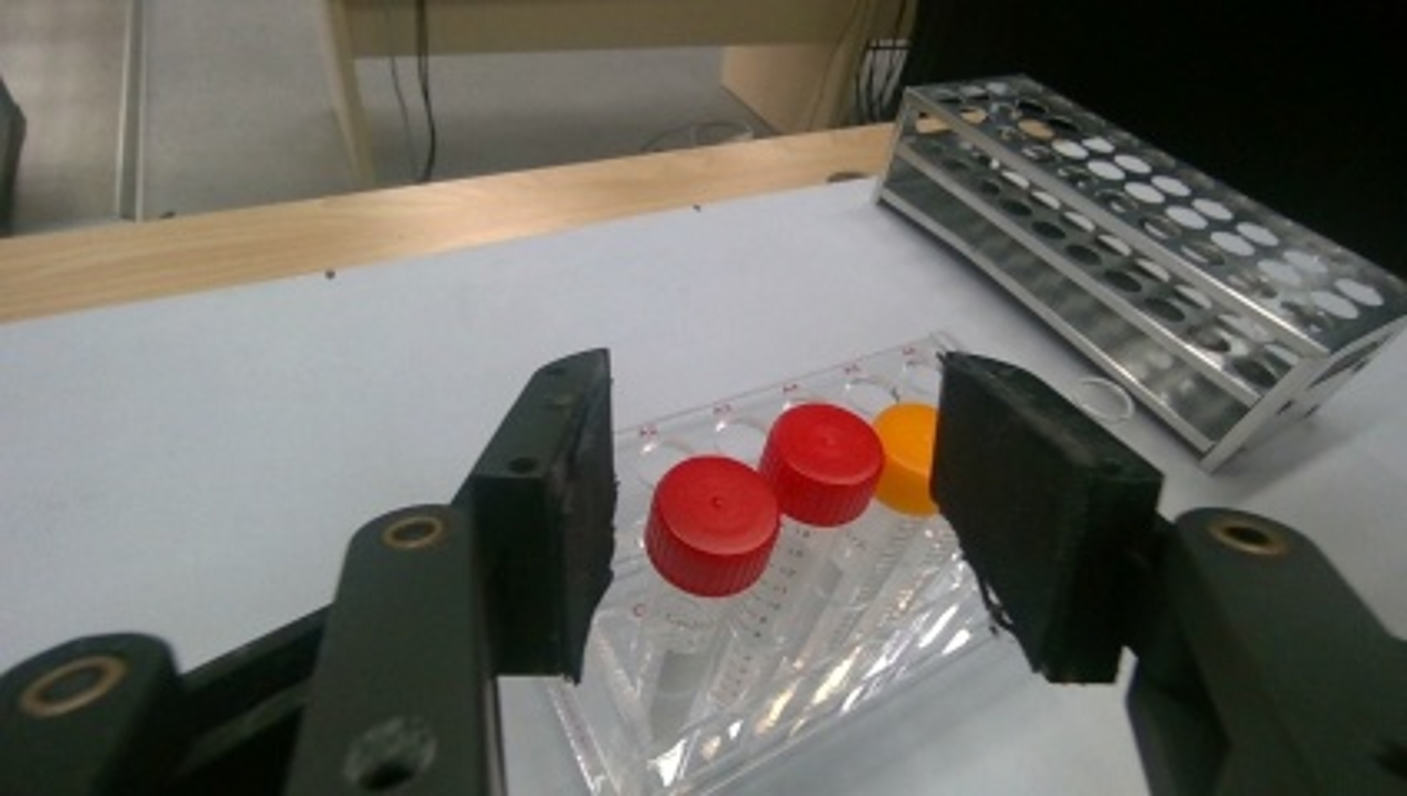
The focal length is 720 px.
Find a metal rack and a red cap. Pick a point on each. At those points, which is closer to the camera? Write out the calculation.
Metal rack: pixel (1222, 310), depth ≈ 30.5 cm
Red cap: pixel (715, 519), depth ≈ 11.2 cm
Comparison: 11.2 < 30.5
Closer: red cap
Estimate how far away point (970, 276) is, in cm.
41.0
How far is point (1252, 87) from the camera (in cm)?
96.5
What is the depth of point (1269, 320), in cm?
28.4
